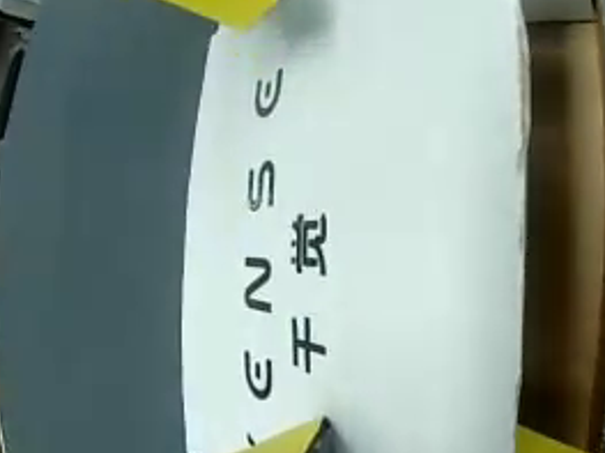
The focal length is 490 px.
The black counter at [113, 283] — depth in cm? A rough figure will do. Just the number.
30
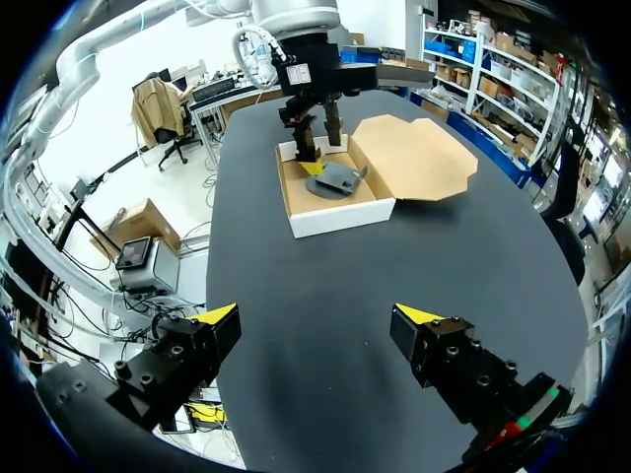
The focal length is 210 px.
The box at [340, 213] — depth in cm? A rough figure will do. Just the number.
27
